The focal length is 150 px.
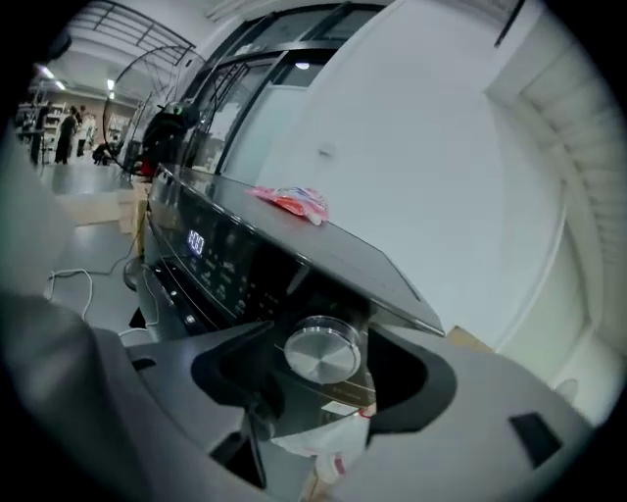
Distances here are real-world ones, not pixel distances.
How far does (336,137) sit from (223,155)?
1.394 metres

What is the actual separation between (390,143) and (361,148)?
0.175 m

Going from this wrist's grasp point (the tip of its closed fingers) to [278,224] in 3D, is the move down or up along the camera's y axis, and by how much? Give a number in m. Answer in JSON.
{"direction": "up", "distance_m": 0.081}

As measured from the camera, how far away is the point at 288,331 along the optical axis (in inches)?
5.04

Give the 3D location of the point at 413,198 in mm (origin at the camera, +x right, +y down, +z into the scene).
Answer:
(543, -292, 708)

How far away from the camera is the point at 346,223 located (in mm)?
844

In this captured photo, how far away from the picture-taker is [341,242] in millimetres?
230

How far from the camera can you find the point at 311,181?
0.867 metres

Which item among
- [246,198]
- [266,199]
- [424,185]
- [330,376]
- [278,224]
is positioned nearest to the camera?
[330,376]

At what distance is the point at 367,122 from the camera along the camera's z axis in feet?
2.295

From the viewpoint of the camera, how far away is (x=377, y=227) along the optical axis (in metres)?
0.795

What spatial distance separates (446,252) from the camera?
2.274 feet

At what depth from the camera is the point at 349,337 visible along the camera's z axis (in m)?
0.097

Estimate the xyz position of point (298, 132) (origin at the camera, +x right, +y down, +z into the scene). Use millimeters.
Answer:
(-117, -791, 832)

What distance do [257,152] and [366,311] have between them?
1.732 m

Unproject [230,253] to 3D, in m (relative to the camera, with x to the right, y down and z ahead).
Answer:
(-0.074, 0.002, 0.118)

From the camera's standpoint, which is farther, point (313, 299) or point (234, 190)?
point (234, 190)

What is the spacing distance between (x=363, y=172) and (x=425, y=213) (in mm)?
419

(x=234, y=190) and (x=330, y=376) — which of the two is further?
(x=234, y=190)

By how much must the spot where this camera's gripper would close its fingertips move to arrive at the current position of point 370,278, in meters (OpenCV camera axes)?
(0.061, -0.026, 0.033)

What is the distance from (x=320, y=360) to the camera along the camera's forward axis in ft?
0.322

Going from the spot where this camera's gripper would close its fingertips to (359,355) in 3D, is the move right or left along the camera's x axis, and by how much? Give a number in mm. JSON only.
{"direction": "right", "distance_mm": 39}

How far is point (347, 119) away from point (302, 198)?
0.813 metres

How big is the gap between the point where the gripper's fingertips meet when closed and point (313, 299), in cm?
1.8

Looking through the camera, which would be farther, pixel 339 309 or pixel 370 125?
pixel 370 125

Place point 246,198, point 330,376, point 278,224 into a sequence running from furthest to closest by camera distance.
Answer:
1. point 246,198
2. point 278,224
3. point 330,376

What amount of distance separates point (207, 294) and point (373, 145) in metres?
0.992
